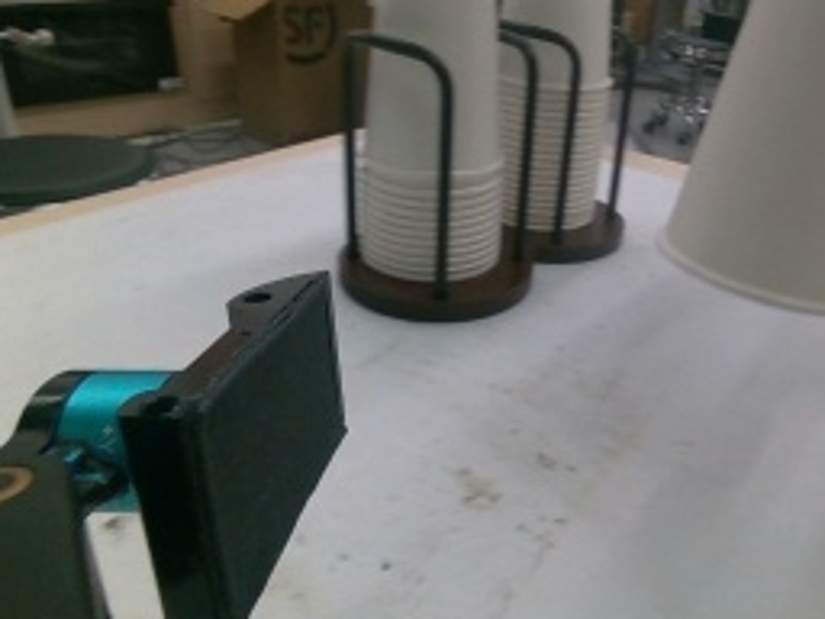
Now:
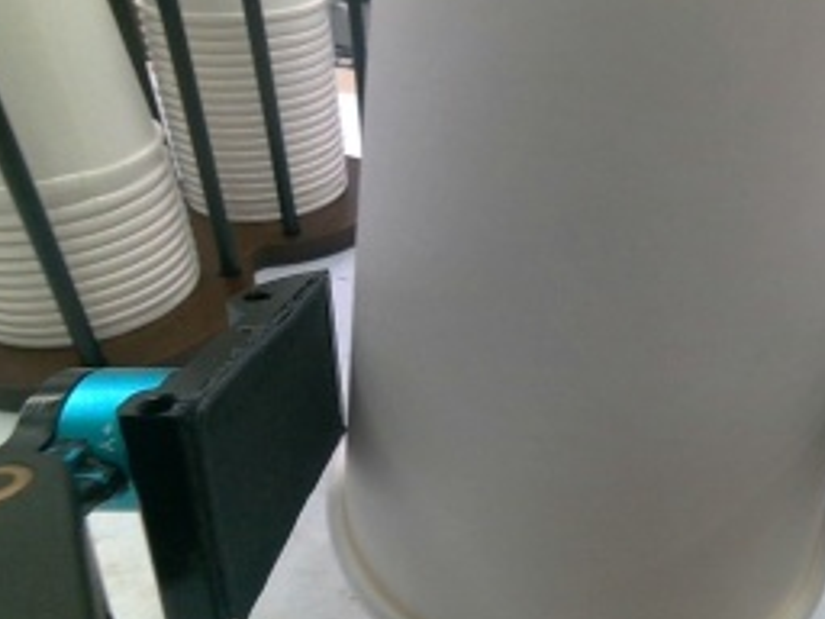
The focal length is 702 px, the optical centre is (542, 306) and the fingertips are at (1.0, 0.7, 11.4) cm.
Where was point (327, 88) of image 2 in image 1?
[598, 144]
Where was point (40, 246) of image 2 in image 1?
[441, 213]
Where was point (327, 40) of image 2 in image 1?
[605, 112]
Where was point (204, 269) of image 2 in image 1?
[502, 253]
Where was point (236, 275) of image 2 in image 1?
[520, 261]
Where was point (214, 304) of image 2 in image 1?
[510, 276]
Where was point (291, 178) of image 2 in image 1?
[566, 203]
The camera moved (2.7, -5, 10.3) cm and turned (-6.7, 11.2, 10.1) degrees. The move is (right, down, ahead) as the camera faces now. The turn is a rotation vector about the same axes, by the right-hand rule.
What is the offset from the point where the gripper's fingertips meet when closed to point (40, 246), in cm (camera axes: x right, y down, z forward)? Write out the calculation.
In image 1: (441, 213)
Lens distortion: small
Corrected for the turn = (441, 213) rotated by (6.7, -11.2, -10.1) degrees = (268, 154)
Shift in x = 268 - 40 = 228 px
Pixels from centre = 268 - 542 = -274 px
Depth = (focal length * move right - pixels from centre * move ahead) / shift = (702 * 2.7 - (-274) * 10.3) / 228 = (1895.4 - (-2822.2)) / 228 = 4717.6 / 228 = 20.7 cm
Right of the camera: about -15.0 cm
Down from the camera: about -1.8 cm
From the fingertips = (right, down, depth) - fingertips = (-15.0, -1.8, 20.7) - (1.0, 0.7, 11.4) = (-16.0, -2.5, 9.3) cm
Would the fingertips close on that exact spot? no
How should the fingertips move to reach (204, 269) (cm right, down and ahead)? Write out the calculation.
In image 1: (502, 253)
Lens distortion: small
Corrected for the turn = (502, 253) rotated by (6.7, -11.2, -10.1) degrees = (343, 187)
Shift in x = 343 - 204 = 139 px
Pixels from centre = 343 - 542 = -199 px
Depth = (focal length * move right - pixels from centre * move ahead) / shift = (702 * 2.7 - (-199) * 10.3) / 139 = (1895.4 - (-2049.7)) / 139 = 3945.1 / 139 = 28.4 cm
Right of the camera = (x - centre x) * depth / focal length = (204 - 542) * 28.4 / 702 = -13.7 cm
Down from the camera = (y - centre y) * depth / focal length = (269 - 306) * 28.4 / 702 = -1.5 cm
From the fingertips = (right, down, depth) - fingertips = (-13.7, -1.5, 28.4) - (1.0, 0.7, 11.4) = (-14.7, -2.2, 17.0) cm
Would the fingertips close on that exact spot? no
